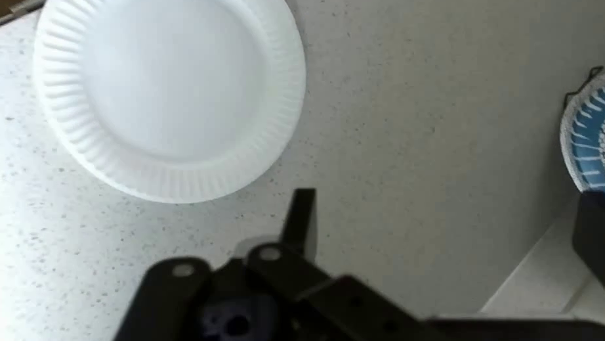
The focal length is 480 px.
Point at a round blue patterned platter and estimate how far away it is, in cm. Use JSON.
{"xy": [596, 122], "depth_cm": 81.2}
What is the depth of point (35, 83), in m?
0.36
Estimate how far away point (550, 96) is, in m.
0.79
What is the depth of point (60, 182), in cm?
37.8
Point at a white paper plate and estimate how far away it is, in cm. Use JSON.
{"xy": [174, 72], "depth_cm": 41.6}
